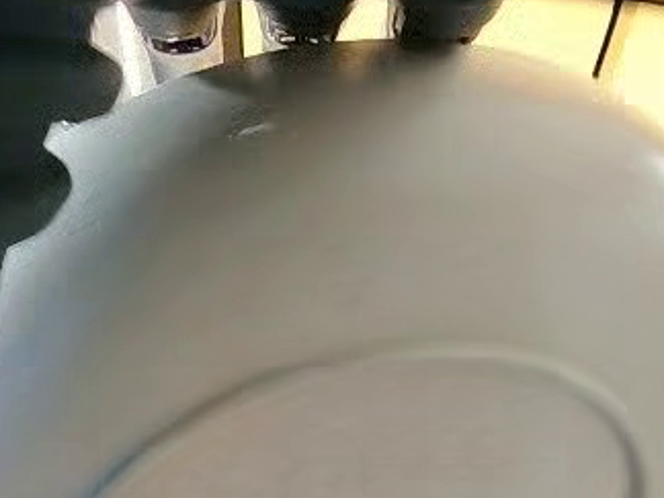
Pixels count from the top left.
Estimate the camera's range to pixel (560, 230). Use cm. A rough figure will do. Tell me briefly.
I'd say 11 cm.
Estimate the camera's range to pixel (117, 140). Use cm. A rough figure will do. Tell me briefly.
I'd say 9 cm.
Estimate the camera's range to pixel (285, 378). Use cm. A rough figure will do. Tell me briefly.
I'd say 10 cm.
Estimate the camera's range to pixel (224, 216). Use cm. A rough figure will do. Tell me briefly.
I'd say 9 cm.
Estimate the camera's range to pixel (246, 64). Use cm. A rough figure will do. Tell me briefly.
I'd say 10 cm.
